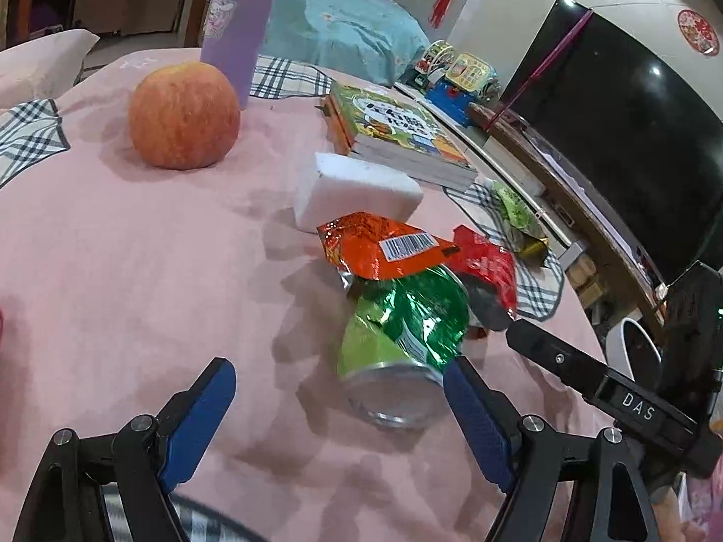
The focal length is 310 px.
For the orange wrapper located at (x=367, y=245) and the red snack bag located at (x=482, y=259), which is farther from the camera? The red snack bag
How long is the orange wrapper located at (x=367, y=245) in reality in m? 0.063 m
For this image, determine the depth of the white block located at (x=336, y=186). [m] 0.183 m
